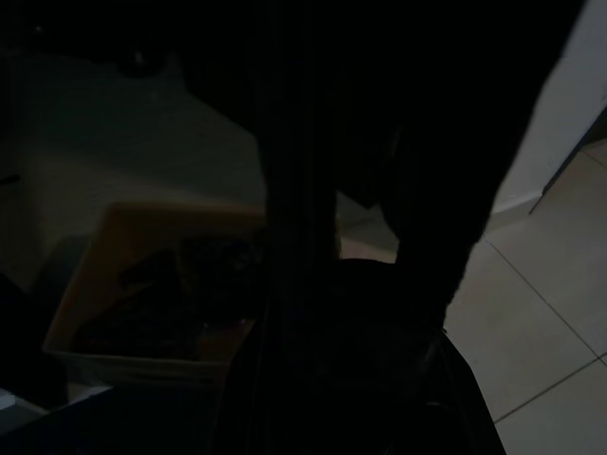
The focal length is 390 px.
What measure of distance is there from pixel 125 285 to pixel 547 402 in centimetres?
83.2

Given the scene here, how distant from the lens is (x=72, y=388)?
671mm

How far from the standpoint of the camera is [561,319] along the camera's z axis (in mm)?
813

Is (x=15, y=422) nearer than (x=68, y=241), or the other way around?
(x=15, y=422)

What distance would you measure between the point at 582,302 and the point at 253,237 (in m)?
0.730

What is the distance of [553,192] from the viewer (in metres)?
1.021

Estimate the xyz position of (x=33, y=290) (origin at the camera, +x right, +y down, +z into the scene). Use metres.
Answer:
(-0.550, 0.138, 0.786)

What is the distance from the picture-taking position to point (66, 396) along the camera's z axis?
660 mm

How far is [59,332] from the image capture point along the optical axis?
22.32 inches

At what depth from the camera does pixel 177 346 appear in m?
0.617

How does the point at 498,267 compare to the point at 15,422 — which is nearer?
the point at 15,422

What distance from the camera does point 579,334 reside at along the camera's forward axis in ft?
2.604

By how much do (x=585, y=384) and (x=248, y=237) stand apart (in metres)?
0.710

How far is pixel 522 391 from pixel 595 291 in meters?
0.314

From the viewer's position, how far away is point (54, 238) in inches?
33.93

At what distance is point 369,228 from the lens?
91.7 cm

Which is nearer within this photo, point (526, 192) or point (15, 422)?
point (15, 422)

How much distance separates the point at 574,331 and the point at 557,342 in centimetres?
5.0

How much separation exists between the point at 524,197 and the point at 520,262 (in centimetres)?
15.5

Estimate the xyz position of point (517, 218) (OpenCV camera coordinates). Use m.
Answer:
(0.548, -0.013, 0.967)

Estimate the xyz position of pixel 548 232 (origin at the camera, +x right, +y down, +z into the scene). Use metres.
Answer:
(0.613, 0.023, 0.943)
